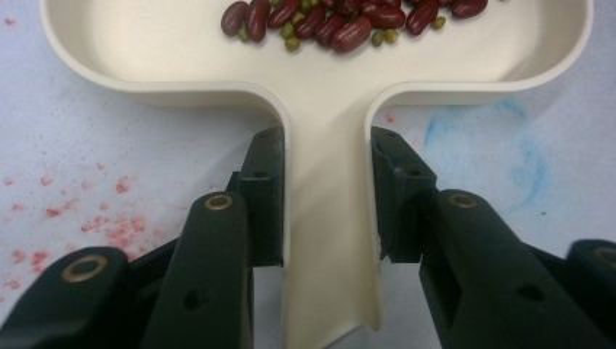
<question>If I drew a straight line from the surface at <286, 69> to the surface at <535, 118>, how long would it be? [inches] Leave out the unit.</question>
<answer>3.7</answer>
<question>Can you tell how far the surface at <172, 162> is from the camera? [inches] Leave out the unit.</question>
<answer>4.4</answer>
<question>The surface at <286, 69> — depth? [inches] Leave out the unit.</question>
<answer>4.3</answer>
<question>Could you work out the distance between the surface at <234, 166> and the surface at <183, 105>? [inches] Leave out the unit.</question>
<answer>1.1</answer>
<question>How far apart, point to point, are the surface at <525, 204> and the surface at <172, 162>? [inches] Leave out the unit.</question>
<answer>5.0</answer>
